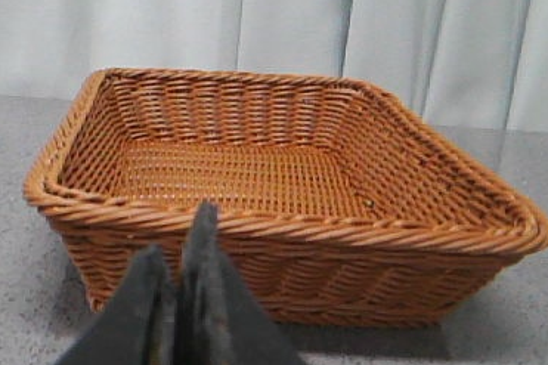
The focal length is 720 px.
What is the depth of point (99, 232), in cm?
30.8
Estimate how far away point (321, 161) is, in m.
0.58
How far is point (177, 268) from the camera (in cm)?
32.7
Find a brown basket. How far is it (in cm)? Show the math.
Location: (361, 222)
Endpoints: (25, 184), (540, 212)
Size in the image = sqrt((540 - 25)^2 + (212 - 184)^2) = 516 px
Physical size ≈ 23.8 cm
Depth = focal length * physical size / size in the image = 720 * 23.8 / 516 = 33.2 cm
